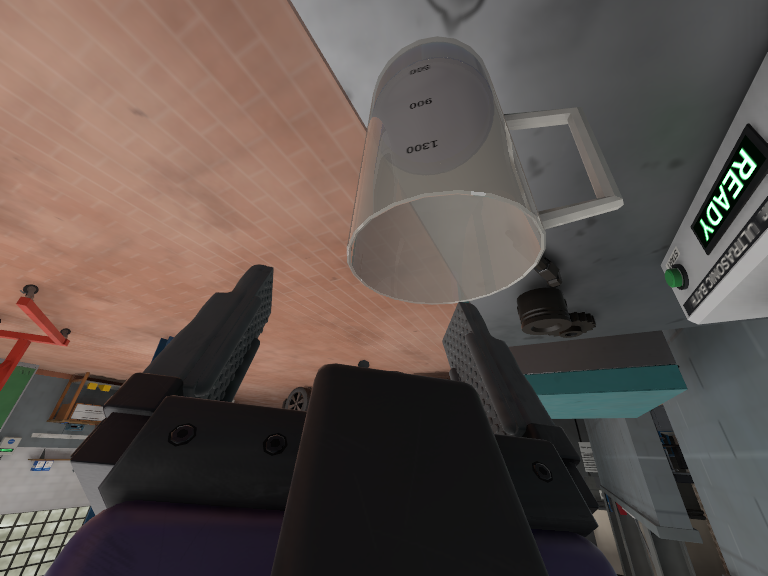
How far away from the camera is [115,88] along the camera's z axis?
1.112m

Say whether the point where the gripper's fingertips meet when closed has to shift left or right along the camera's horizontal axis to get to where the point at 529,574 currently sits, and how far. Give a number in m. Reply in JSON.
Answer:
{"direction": "right", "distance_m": 0.026}

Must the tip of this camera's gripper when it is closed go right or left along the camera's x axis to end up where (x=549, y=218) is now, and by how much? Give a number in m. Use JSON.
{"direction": "right", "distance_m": 0.108}

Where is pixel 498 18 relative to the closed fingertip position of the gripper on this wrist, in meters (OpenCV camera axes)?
(0.093, -0.204, 0.056)

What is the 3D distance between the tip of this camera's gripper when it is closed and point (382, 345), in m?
3.599

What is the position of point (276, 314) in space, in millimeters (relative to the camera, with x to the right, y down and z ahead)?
(-1066, 263, 2944)

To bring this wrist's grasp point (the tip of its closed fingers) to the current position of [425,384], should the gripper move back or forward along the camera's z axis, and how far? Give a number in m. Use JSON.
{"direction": "back", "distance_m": 0.103}

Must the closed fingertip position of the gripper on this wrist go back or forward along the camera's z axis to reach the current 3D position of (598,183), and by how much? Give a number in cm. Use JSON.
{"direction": "forward", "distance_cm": 2.0}

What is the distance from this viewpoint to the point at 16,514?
5.110m

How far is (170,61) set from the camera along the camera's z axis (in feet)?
3.369

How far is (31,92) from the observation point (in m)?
1.135

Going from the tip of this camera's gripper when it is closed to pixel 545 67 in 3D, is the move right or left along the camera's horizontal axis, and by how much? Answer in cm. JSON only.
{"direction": "right", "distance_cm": 14.0}

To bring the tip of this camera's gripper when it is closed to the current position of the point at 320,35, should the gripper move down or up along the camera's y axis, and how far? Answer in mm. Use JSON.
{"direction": "up", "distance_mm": 202}

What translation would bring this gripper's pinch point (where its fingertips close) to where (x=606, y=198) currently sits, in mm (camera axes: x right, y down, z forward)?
(137, -61, 12)

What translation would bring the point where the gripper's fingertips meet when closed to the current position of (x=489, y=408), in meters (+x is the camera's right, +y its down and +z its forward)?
(0.049, 0.034, -0.048)

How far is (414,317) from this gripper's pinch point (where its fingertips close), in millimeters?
2766

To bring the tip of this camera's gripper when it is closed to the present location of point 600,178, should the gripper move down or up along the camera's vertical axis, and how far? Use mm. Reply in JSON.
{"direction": "up", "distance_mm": 76}

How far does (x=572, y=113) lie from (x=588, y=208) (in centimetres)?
8.7
